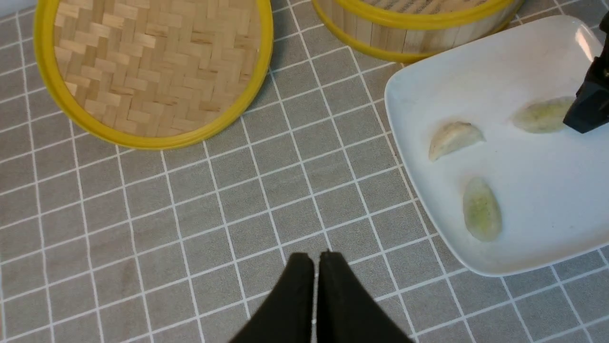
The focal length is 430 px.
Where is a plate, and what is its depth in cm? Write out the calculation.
Location: (547, 190)
Edges: (480, 39), (555, 263)
Apparent span = √((555 - 480)² + (263 - 39)²) = 236 px
Actual span ≈ 24.0 cm
Distance = focal length × actual span / apparent span = 430 × 24.0 / 236 = 43.7 cm
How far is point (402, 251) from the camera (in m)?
0.418
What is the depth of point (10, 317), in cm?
43.0
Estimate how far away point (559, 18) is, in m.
0.457
